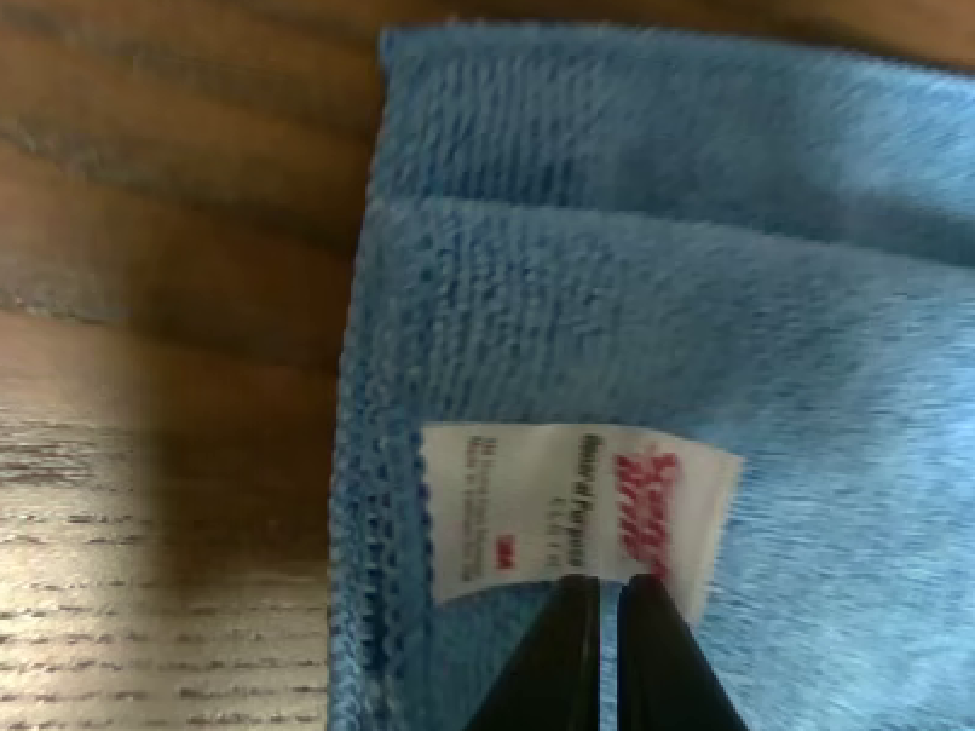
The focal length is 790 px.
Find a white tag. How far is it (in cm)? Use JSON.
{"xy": [562, 497], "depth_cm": 9.5}
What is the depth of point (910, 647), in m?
0.12
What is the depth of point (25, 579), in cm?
9.0
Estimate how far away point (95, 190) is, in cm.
8.6
